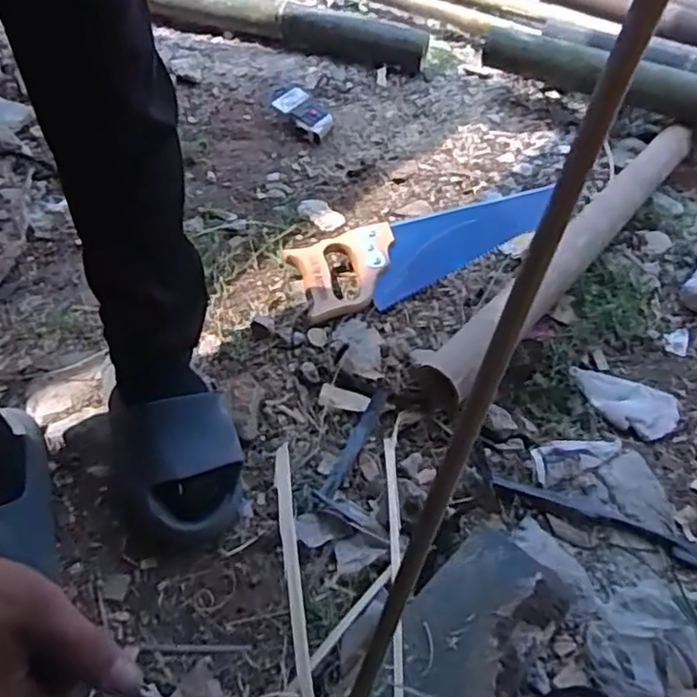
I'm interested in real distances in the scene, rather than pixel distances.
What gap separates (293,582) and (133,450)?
224 millimetres

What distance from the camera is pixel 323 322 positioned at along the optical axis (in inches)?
34.40

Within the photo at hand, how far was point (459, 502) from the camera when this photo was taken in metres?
0.710

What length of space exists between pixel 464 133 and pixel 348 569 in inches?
35.53

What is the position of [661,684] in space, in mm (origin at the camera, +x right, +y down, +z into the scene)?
(281, 302, 584)

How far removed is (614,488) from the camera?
729 millimetres

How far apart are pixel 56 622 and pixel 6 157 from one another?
97.4 centimetres

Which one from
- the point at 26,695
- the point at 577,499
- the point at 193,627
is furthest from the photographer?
the point at 577,499

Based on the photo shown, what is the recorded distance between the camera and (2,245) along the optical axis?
0.953 metres

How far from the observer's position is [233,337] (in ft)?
2.794

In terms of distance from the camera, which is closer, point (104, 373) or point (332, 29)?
point (104, 373)

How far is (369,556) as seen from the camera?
2.116ft

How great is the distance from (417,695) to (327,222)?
70.0 cm

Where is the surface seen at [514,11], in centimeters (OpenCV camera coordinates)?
(39.0, -79.2, 152.7)

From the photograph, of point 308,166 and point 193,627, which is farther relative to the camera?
point 308,166

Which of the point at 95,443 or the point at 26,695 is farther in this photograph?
the point at 95,443

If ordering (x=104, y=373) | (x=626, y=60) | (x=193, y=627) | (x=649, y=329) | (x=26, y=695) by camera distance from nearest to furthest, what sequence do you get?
(x=626, y=60) → (x=26, y=695) → (x=193, y=627) → (x=104, y=373) → (x=649, y=329)

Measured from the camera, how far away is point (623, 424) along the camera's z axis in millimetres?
818

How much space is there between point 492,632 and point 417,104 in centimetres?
104.1

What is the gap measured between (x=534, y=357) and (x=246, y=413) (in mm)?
389

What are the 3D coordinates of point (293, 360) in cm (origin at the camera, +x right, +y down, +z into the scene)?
(-7.1, 1.5, 84.0)

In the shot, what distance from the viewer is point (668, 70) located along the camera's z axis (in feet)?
4.117

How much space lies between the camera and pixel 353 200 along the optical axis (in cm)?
108.5
